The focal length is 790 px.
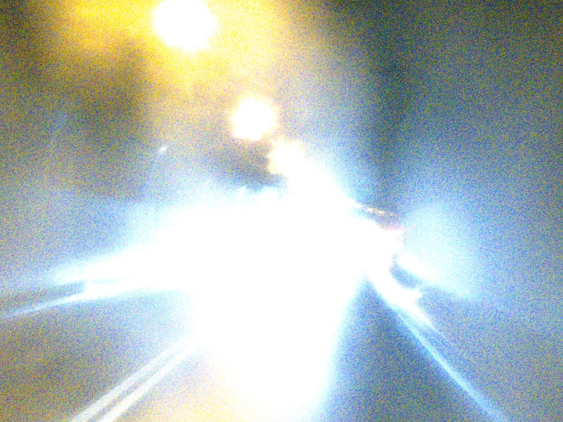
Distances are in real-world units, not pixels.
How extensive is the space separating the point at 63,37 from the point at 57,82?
3642mm

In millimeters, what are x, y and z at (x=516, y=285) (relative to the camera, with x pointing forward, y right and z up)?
(13088, 3946, -1192)

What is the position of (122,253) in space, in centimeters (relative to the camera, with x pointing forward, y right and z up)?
(2678, -530, -136)

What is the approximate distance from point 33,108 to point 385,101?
8912 mm

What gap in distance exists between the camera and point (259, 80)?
18.8 m

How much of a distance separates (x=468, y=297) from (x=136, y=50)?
862 centimetres

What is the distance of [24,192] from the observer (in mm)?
18867

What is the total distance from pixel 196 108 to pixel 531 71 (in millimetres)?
12863

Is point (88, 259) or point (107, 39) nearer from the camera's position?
point (107, 39)

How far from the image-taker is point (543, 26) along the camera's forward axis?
1072 cm

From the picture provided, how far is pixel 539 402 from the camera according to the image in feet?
22.6

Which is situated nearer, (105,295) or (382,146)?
(105,295)

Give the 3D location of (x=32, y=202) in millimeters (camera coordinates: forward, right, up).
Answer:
(19605, -6014, 200)

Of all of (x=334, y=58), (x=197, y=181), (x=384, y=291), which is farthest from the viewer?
(x=197, y=181)

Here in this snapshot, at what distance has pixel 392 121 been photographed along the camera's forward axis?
25206mm

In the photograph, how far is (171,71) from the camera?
17801 mm

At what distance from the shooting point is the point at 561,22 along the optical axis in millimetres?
9865

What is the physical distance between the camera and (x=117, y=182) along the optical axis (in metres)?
26.3

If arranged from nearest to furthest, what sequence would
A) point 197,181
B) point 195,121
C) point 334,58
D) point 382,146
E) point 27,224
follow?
point 334,58 → point 27,224 → point 195,121 → point 382,146 → point 197,181

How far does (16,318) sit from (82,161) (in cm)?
912

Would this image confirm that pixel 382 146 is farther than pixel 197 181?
No

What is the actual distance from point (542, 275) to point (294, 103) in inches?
475

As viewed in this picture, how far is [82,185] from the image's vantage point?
76.1ft
